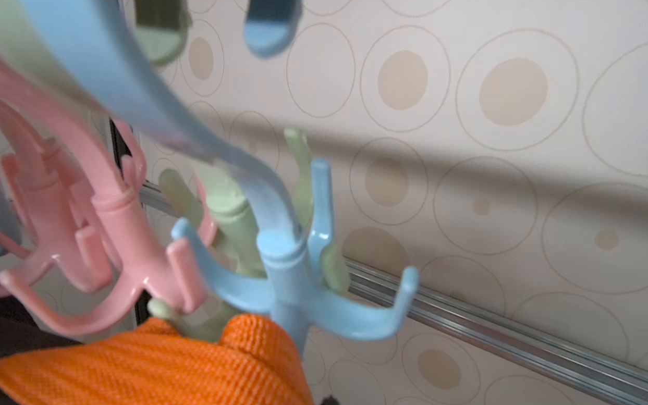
Quick one: depth of the surface at (377, 100) (cm)? Leave out the unit. -> 42.3
What's the range from the camera to the surface at (460, 245) (cm)? Leave out the unit. -> 41.3
What distance is the surface at (394, 48) from the camera at (cm)? Leave out the unit. -> 39.8
Work out how far the surface at (392, 15) is from the camera's viewpoint. (Unit: cm) Leave out the unit. -> 39.0
What's the camera depth reading for the surface at (437, 126) (cm)? Leave out the unit. -> 39.4
Looking at this photo, would you say the surface at (456, 65) is nearer to the camera than the surface at (381, 238)? -> Yep
